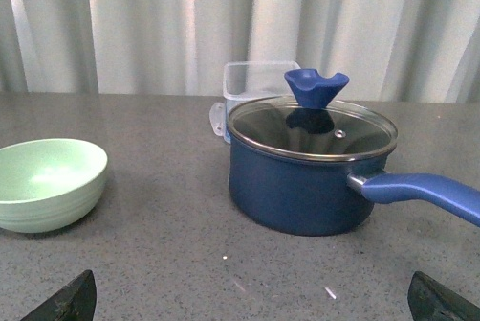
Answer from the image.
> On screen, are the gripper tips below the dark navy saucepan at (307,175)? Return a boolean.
true
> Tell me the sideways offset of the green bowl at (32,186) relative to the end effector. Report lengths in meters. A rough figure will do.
0.21 m to the left
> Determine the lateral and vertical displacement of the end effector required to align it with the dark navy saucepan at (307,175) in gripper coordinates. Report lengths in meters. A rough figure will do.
0.07 m to the right and 0.08 m down
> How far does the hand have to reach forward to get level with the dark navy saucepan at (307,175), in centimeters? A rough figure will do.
~22 cm
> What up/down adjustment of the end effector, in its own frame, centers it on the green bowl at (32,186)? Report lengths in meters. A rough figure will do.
0.14 m down
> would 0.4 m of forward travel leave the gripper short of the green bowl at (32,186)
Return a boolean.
false
